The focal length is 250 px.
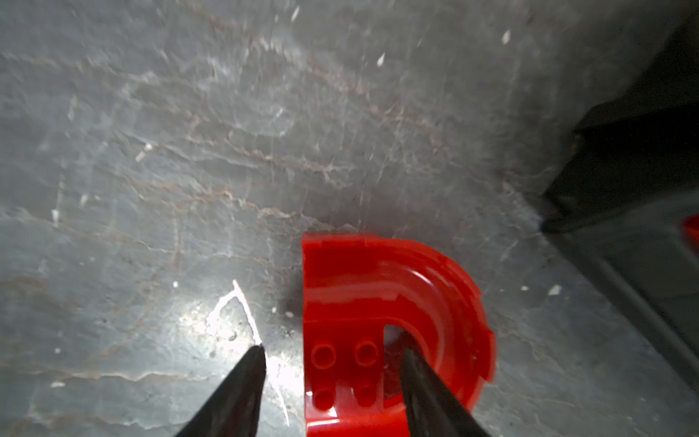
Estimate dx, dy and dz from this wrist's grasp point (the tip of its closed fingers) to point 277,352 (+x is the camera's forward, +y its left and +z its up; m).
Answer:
(0.017, 0.025, -0.007)

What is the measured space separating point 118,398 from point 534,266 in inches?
7.91

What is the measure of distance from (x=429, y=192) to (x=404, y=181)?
0.012m

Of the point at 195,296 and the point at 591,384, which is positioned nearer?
the point at 195,296

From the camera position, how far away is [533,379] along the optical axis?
125 mm

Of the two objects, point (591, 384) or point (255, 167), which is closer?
point (255, 167)

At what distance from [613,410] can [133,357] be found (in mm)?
242

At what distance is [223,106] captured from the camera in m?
0.101

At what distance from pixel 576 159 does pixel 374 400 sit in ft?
0.426

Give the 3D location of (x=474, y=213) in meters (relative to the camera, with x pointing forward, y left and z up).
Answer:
(0.114, -0.065, 0.002)

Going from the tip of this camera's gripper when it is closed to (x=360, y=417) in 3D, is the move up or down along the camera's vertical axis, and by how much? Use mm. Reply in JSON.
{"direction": "down", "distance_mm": 20}

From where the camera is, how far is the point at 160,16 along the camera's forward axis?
0.097 meters

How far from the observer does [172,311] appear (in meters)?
0.107

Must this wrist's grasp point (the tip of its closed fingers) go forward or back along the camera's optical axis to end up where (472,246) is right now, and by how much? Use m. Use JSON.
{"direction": "forward", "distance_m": 0.021}

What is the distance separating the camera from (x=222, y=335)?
0.109 metres

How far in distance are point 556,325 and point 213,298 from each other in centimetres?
16.7

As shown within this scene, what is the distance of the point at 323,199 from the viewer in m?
0.107

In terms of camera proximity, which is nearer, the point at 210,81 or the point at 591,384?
the point at 210,81

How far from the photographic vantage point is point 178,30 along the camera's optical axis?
3.85 inches

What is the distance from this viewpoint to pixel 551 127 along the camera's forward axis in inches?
4.48

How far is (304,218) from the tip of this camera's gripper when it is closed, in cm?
5.3

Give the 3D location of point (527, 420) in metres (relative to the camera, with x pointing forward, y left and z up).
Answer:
(0.127, -0.100, -0.098)

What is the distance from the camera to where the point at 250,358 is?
3.25 inches

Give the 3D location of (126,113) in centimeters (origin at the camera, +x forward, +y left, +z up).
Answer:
(9.9, 8.4, 4.0)

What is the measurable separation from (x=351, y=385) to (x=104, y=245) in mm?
113
